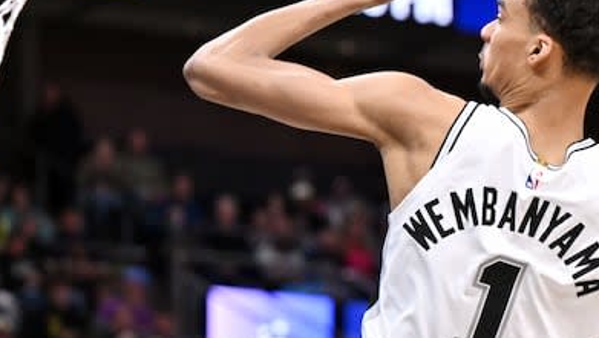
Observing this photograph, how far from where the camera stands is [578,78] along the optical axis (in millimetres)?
3818

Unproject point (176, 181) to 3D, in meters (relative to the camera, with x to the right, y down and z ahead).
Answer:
(-0.99, 0.10, 16.79)

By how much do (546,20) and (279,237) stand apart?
39.7 ft

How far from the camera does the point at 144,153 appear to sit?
18.2 m

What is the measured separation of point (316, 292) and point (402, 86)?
10.9m

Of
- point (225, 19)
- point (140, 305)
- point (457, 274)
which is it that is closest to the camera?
point (457, 274)

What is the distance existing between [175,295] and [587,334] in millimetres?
10877

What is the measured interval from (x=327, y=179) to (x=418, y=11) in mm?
5325

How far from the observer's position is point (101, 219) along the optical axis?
1572 centimetres

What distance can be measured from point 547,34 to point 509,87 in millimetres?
134

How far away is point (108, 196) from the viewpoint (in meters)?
15.9

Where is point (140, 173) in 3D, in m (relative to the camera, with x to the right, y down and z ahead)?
(-1.29, 0.04, 16.87)

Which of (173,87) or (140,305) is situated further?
(173,87)

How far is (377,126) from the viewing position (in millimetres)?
3713

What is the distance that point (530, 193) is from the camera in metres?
3.72

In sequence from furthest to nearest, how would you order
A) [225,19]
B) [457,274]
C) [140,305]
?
[225,19] → [140,305] → [457,274]

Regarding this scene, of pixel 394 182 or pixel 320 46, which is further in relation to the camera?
pixel 320 46

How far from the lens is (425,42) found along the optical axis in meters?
17.8

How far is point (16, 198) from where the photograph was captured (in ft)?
49.4

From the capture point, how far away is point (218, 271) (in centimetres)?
1489

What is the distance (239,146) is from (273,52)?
60.1 feet

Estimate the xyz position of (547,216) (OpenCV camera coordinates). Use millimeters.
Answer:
(444, 85, 3723)

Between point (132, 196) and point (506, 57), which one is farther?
point (132, 196)
